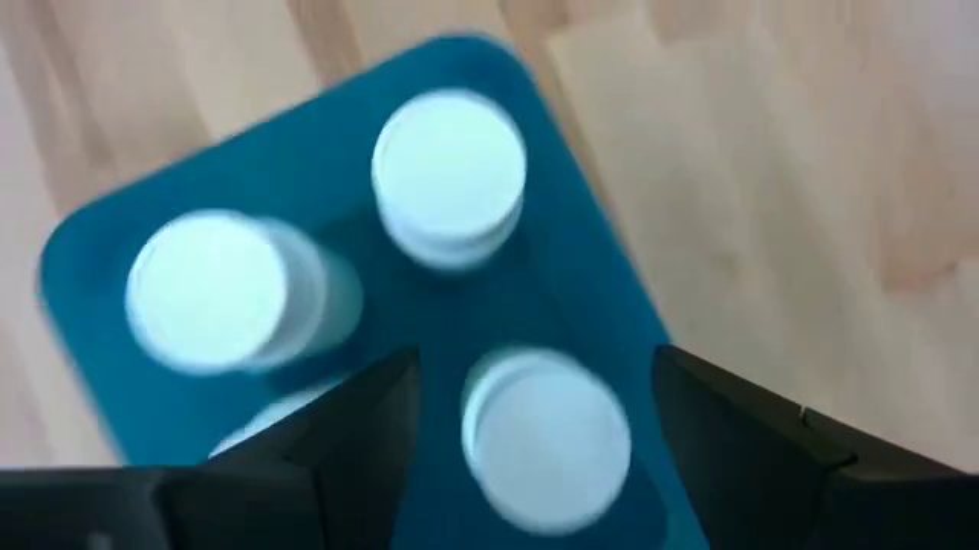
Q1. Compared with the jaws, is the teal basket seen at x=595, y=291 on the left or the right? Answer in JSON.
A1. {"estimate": "right"}

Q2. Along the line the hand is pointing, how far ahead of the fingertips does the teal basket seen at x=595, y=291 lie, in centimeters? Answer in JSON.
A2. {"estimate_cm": 7.7}

